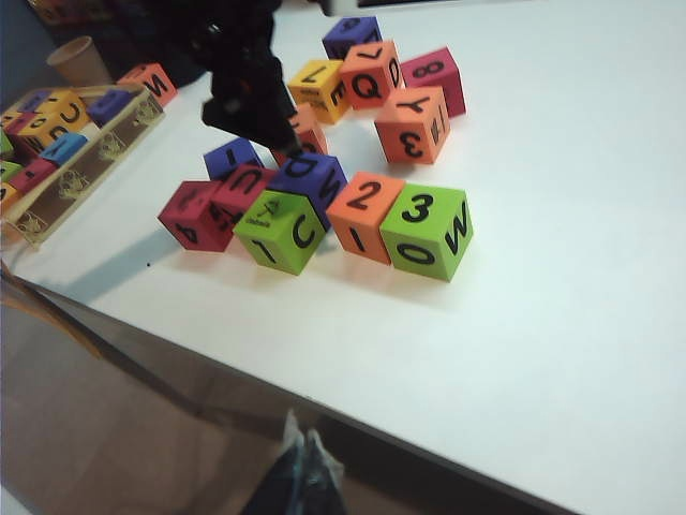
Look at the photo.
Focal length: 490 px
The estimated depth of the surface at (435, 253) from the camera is 13.8 inches.
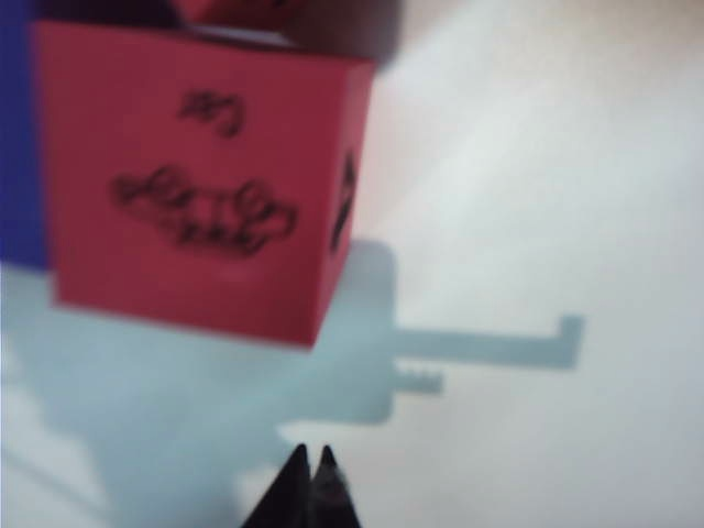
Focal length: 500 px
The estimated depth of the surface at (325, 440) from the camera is 6.5 inches.
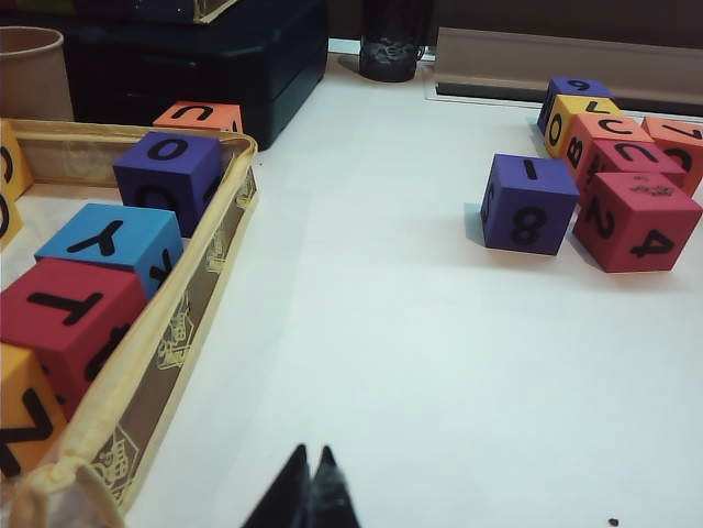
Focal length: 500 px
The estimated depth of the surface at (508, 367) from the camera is 10.6 inches.
